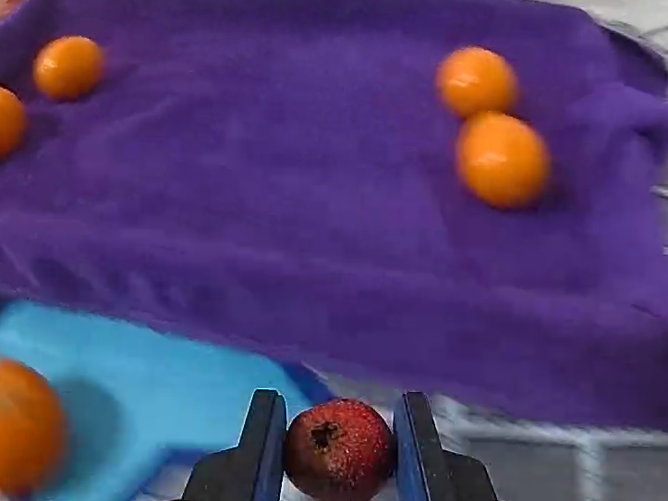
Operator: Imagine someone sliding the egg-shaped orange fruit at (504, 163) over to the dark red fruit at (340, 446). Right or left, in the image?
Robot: Left
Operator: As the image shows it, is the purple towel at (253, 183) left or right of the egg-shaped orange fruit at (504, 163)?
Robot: Left
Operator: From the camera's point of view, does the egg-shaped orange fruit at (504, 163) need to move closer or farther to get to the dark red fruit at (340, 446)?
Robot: Closer
